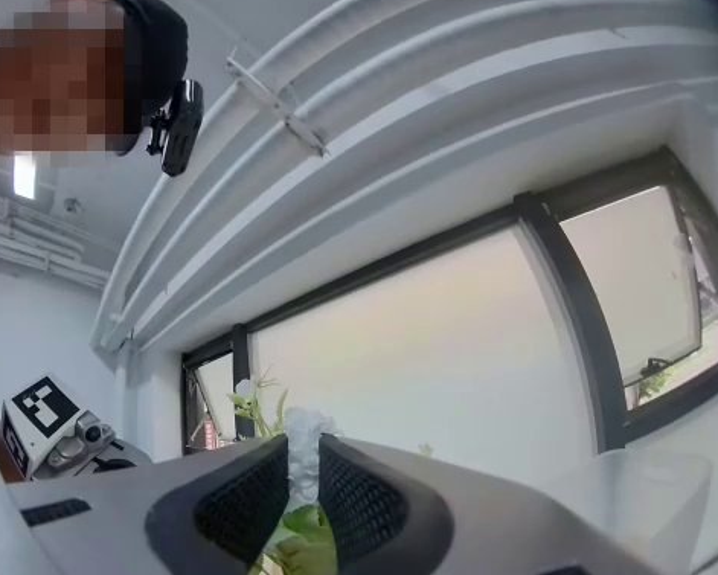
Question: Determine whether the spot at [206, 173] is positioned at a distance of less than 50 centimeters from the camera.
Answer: No

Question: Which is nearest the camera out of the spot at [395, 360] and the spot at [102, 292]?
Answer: The spot at [395, 360]

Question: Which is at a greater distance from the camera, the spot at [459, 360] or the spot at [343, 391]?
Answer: The spot at [343, 391]

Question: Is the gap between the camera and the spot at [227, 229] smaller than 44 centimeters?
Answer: No

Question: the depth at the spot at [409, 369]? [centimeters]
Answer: 86.8 centimeters

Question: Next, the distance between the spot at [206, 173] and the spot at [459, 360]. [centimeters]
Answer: 114.7 centimeters

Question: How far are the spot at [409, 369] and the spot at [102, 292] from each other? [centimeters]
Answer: 295.8 centimeters

